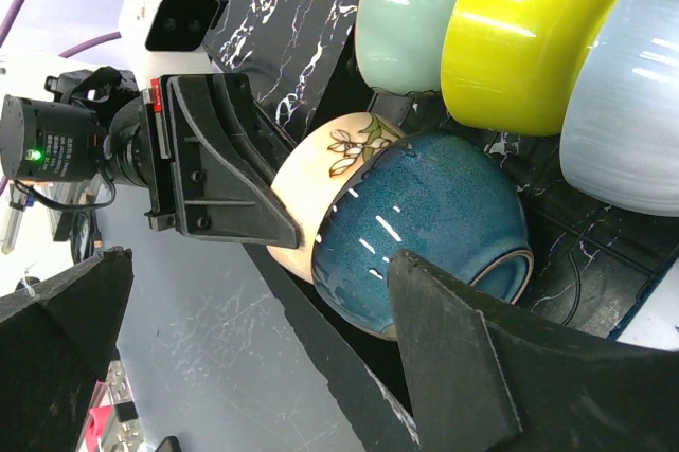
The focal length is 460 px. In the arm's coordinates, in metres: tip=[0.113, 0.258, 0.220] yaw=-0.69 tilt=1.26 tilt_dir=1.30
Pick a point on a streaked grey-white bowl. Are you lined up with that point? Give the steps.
Streaked grey-white bowl: at (645, 126)
Spot straight below the gripper: (531, 266)
Gap right in the image ≈ 0.088 m
Gap up in the image ≈ 0.039 m
Image right, in the arm's axes = (cos(yaw), sin(yaw)) = (cos(-0.69), sin(-0.69)) = (0.771, -0.637)
Image up, in the arm's axes = (-sin(yaw), cos(yaw)) = (0.637, 0.771)
Move = gap right × image right + gap up × image up = 0.088 × (0.771, -0.637) + 0.039 × (0.637, 0.771) = (0.093, -0.026) m
New position = tip + move = (0.113, 0.258) + (0.093, -0.026) = (0.206, 0.232) m
Length of the move = √(0.093² + (-0.026)²) = 0.097 m
Lined up (within 0.02 m)? 0.097 ≥ 0.02, so no
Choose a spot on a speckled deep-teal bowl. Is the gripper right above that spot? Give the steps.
Speckled deep-teal bowl: at (427, 200)
Spot straight below the gripper: (531, 266)
Gap right in the image ≈ 0.003 m
Gap up in the image ≈ 0.027 m
Image right, in the arm's axes = (cos(yaw), sin(yaw)) = (cos(-0.69), sin(-0.69)) = (0.771, -0.637)
Image up, in the arm's axes = (-sin(yaw), cos(yaw)) = (0.637, 0.771)
Move = gap right × image right + gap up × image up = 0.003 × (0.771, -0.637) + 0.027 × (0.637, 0.771) = (0.020, 0.019) m
New position = tip + move = (0.113, 0.258) + (0.020, 0.019) = (0.133, 0.277) m
Length of the move = √(0.020² + 0.019²) = 0.028 m
Lined up (within 0.02 m)? 0.028 ≥ 0.02, so no
